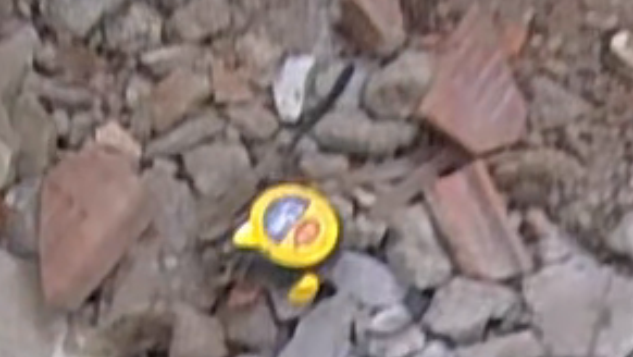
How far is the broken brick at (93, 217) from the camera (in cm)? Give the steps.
Edges: (136, 161), (42, 294)
Physical size ≈ 12.0 cm
Apparent size = √((136 − 42)² + (294 − 161)²) = 163 px
Focal length ≈ 1260 px
Depth = focal length × physical size / apparent size = 1260 × 12.0 / 163 = 92.8 cm
